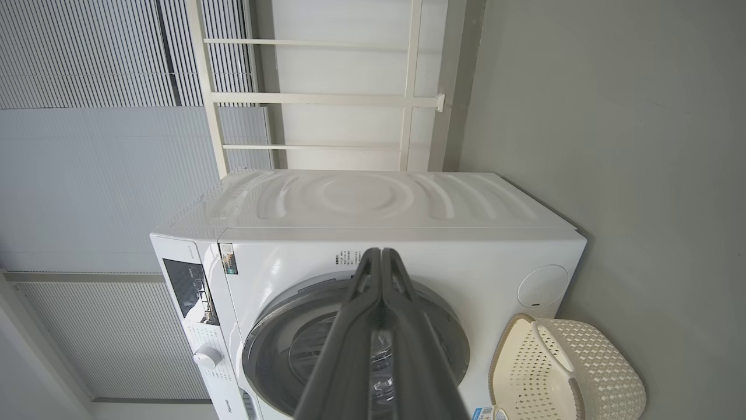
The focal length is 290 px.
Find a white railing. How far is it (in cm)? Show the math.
Location: (408, 101)
Edges: (201, 89), (414, 80)
Apparent size = sqrt((414 - 201)^2 + (89 - 80)^2) = 213 px
Physical size ≈ 77.5 cm
Distance = focal length * physical size / apparent size = 290 * 77.5 / 213 = 105.5 cm
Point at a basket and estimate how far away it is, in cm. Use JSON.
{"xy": [558, 345], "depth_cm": 45.0}
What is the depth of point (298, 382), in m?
0.612
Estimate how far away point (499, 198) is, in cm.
64.8
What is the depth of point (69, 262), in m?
1.484
